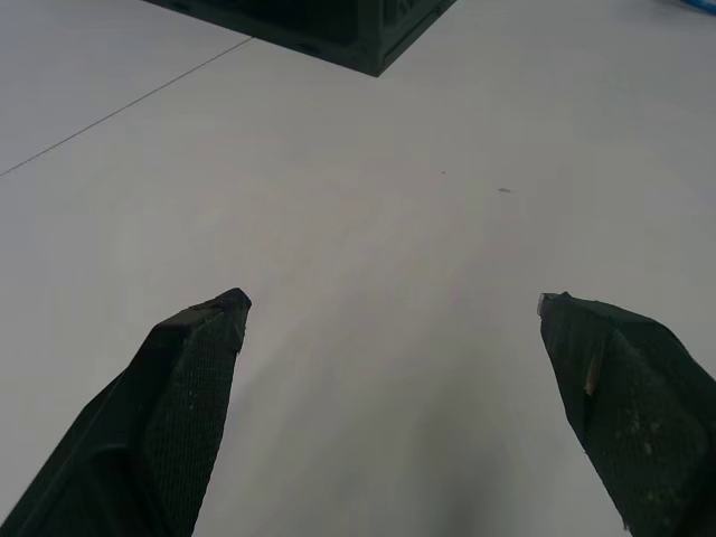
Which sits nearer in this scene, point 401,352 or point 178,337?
point 178,337

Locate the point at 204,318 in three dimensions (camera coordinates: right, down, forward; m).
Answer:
(-0.028, 0.009, 0.081)

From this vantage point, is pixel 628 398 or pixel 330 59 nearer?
pixel 628 398

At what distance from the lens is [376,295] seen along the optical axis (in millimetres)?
179

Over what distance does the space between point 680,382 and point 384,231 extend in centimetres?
15.1

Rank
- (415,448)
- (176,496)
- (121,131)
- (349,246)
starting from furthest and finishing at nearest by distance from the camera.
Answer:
(121,131) > (349,246) > (415,448) > (176,496)

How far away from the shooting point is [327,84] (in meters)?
0.287

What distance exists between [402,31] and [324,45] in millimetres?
52

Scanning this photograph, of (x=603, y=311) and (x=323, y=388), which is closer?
(x=603, y=311)

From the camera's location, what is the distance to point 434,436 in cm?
13.1

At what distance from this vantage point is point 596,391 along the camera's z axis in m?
0.078

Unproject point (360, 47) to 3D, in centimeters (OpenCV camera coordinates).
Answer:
(0.2, -14.4, 28.3)

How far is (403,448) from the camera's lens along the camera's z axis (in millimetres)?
132

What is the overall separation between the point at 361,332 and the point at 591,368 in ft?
0.314

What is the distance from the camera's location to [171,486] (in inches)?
2.54

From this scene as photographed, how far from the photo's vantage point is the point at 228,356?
9.2 cm

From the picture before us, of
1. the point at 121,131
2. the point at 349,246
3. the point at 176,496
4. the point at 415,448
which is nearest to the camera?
the point at 176,496

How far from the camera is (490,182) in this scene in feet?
0.744

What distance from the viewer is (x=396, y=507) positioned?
0.123 meters

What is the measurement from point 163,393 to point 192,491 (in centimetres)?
2.1

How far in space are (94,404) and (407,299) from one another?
0.128m

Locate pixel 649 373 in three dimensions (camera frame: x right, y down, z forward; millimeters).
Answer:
(43, 15, 65)

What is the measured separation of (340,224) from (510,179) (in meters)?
0.093
